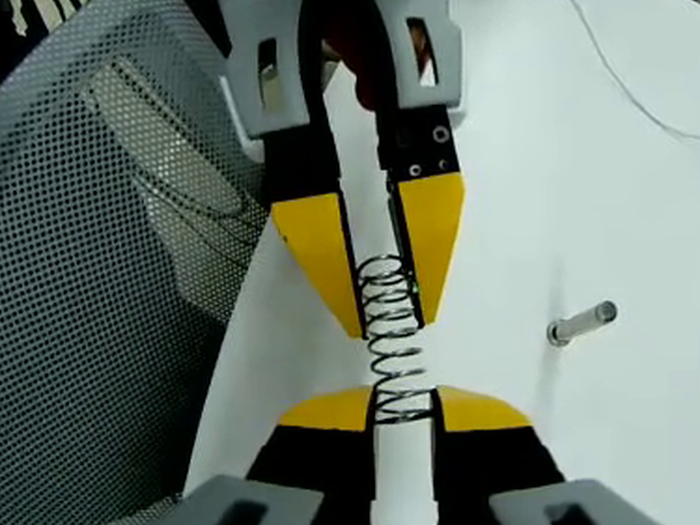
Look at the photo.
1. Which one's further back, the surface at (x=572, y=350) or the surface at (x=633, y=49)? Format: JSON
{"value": "surface at (x=633, y=49)"}
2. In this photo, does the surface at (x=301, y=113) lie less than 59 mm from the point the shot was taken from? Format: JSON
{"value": false}
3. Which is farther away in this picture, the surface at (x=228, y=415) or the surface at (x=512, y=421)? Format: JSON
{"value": "surface at (x=228, y=415)"}
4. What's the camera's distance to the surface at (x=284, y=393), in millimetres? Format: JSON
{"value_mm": 213}
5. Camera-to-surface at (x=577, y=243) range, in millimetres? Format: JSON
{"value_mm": 233}
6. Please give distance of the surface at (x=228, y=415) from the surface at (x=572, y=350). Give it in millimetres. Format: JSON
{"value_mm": 206}
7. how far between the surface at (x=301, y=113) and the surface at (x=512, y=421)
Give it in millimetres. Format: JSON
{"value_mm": 103}
